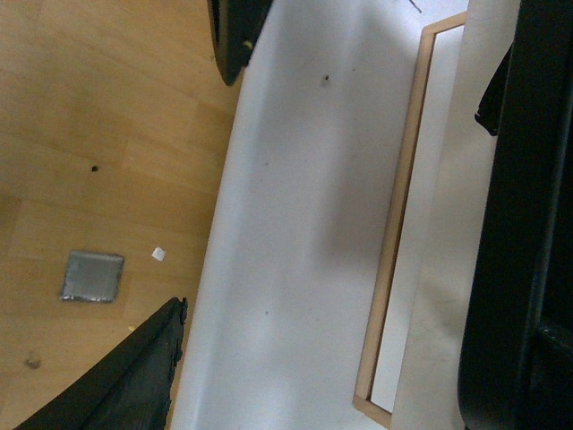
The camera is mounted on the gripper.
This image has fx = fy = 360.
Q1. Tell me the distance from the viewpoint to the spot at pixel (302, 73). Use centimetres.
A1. 25.6 cm

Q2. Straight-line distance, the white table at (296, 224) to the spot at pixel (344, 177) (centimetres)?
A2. 5.9 cm

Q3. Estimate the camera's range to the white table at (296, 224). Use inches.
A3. 10.2 in

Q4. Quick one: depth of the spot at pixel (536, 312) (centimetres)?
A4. 7.6 cm

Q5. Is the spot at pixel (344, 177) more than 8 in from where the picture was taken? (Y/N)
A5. Y

